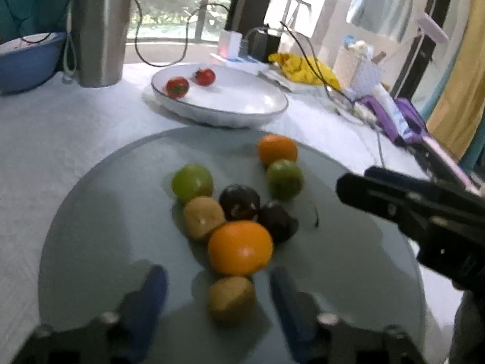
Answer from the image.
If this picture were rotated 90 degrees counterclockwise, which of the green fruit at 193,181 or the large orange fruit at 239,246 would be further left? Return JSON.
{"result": "the green fruit"}
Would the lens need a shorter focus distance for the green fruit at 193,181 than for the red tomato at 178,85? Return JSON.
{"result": "yes"}
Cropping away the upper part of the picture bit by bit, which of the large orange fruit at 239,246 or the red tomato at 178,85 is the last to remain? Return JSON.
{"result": "the large orange fruit"}
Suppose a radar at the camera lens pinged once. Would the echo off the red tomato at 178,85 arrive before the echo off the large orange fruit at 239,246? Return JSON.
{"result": "no"}
